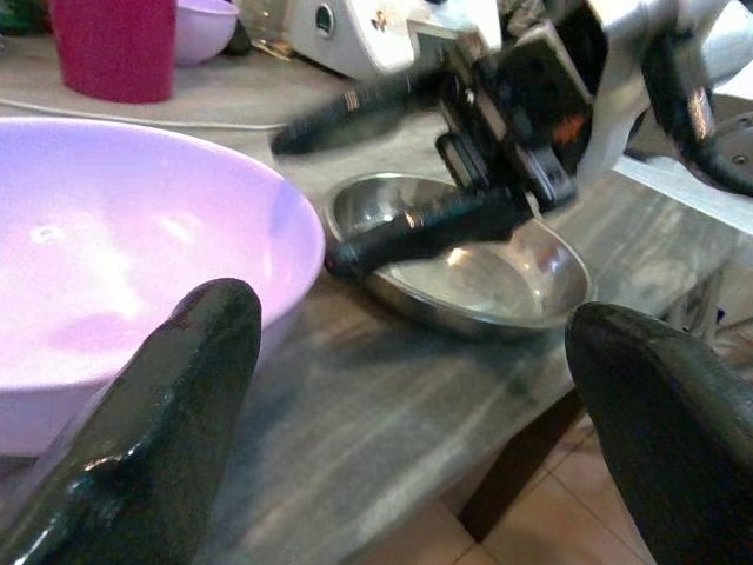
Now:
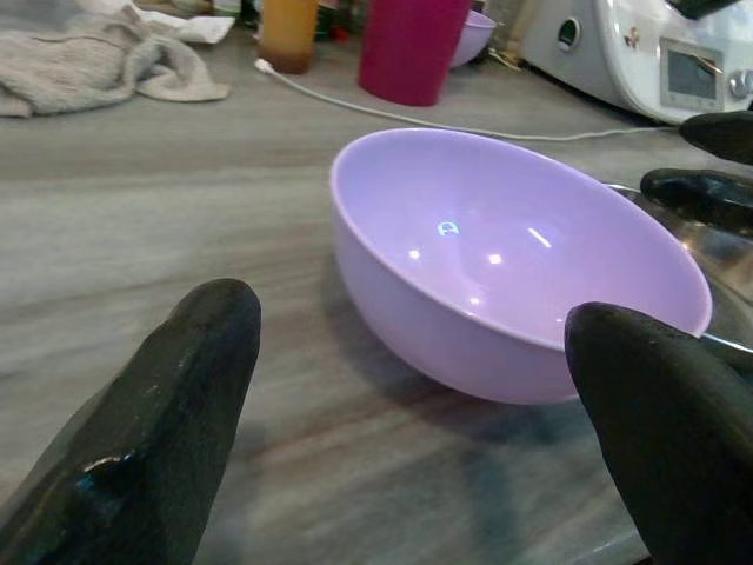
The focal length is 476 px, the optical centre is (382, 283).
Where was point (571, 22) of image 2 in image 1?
[324, 8]
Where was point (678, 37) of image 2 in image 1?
[423, 19]
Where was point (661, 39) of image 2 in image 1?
[408, 21]
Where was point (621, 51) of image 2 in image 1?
[370, 33]
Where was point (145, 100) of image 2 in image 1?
out of view
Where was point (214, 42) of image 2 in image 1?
out of view
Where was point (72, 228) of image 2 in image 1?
out of view
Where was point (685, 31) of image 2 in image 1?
[429, 14]
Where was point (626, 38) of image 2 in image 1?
[373, 21]
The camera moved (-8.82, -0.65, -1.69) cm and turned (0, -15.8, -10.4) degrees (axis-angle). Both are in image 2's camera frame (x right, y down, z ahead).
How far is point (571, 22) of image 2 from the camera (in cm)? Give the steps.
Same point in image 1: (324, 8)
Lens distortion: small
Without the rotation = (324, 8) rotated by (0, 15.8, 10.4) degrees = (507, 9)
Shift in x = 507 - 571 = -64 px
Pixels from centre = 507 - 382 = 125 px
Depth = (focal length * move right - pixels from centre * move ahead) / shift = (476 * (-8.82) - 125 * (-1.69)) / (-64) = (-4198.32 - (-211.25)) / (-64) = -3987.07 / (-64) = 62.3 cm
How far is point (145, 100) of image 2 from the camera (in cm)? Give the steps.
Same point in image 1: out of view, so can't triangulate
Depth by eye ~ 31.7 cm
